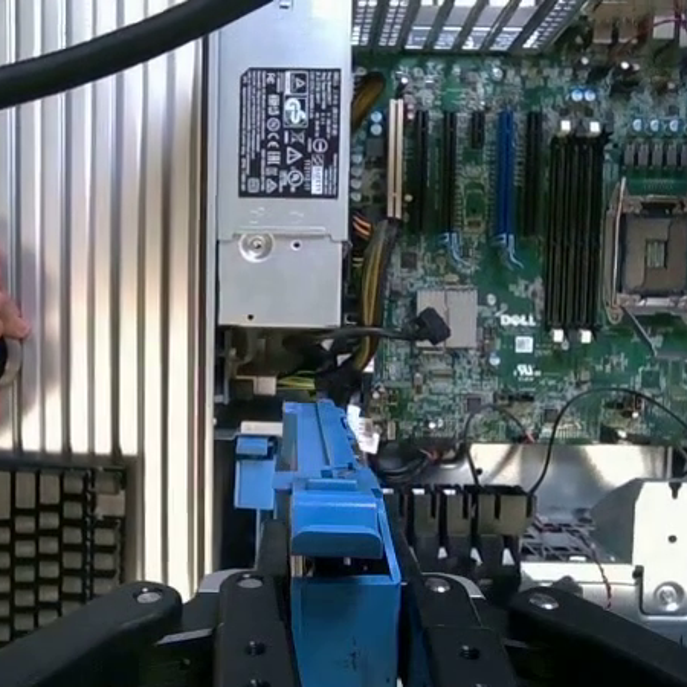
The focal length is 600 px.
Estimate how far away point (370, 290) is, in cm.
37.1
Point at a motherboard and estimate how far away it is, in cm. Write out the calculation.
Pixel: (579, 194)
Edges: (562, 48), (562, 405)
Span in pixels = 405 - 48 = 357 px
Actual span ≈ 26.5 cm
Depth = focal length * actual span / span in pixels = 600 * 26.5 / 357 = 44.5 cm
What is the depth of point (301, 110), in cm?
30.0
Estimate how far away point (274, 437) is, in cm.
33.0
